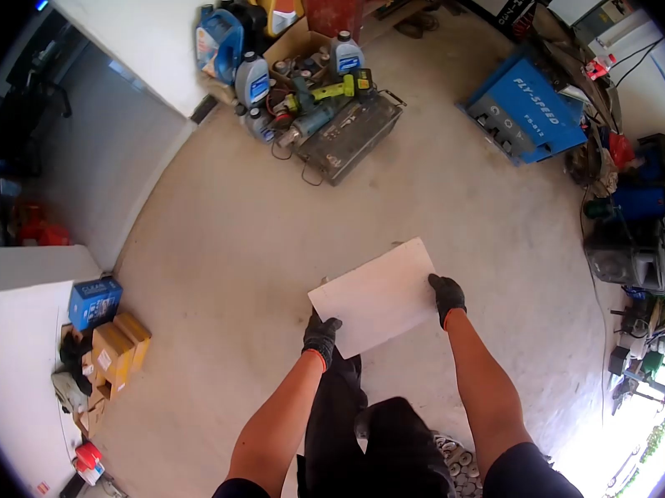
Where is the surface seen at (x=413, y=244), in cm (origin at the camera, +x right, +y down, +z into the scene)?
(19.2, -1.0, 59.0)

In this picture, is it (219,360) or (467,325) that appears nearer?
(467,325)

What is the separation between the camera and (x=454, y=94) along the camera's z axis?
0.987 m

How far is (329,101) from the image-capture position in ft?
2.665

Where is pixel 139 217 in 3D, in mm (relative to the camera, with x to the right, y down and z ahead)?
(-1009, -168, 1045)

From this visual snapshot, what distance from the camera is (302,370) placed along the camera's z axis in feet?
1.442

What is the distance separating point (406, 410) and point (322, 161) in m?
0.829

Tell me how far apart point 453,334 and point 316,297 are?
1.046 feet

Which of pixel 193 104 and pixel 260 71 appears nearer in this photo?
pixel 260 71

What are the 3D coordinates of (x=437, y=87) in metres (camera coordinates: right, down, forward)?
(0.499, -0.785, 0.975)

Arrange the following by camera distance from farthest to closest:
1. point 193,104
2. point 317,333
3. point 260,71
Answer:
point 193,104 → point 260,71 → point 317,333

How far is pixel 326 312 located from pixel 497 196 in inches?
40.56

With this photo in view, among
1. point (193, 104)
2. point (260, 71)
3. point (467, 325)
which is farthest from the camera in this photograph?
point (193, 104)

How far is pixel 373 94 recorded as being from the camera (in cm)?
84.1

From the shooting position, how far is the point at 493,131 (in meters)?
0.988

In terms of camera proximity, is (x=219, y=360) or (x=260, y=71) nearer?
(x=260, y=71)

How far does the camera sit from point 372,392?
3.445ft

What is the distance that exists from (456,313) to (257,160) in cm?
95.5

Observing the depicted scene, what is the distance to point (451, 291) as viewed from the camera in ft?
1.643

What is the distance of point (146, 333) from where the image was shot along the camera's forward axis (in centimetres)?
101.1

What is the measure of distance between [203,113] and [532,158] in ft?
5.403

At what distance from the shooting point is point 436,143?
1061mm

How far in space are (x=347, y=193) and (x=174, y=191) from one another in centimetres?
82.6
